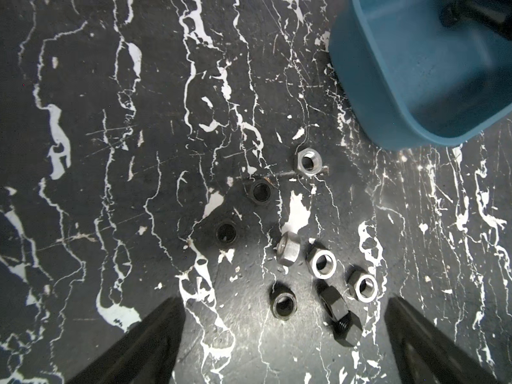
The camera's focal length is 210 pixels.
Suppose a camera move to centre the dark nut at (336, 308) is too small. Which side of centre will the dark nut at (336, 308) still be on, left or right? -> Right.
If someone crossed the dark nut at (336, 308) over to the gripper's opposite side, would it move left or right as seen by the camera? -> Left.
